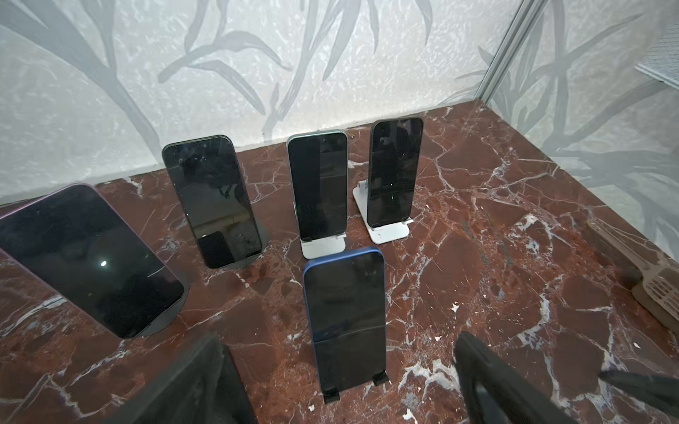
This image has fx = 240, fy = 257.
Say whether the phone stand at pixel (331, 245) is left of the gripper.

yes

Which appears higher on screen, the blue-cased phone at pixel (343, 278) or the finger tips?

the blue-cased phone at pixel (343, 278)

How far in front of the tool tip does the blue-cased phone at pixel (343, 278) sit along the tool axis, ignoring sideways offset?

approximately 0.092m

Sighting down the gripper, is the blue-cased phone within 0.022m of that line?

no

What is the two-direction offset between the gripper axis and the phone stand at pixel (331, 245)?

left 0.011m; down 0.121m

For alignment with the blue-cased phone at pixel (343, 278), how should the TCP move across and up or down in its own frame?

right 0.004m; down 0.050m

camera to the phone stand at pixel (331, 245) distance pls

approximately 0.366m

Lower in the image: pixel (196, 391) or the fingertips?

pixel (196, 391)

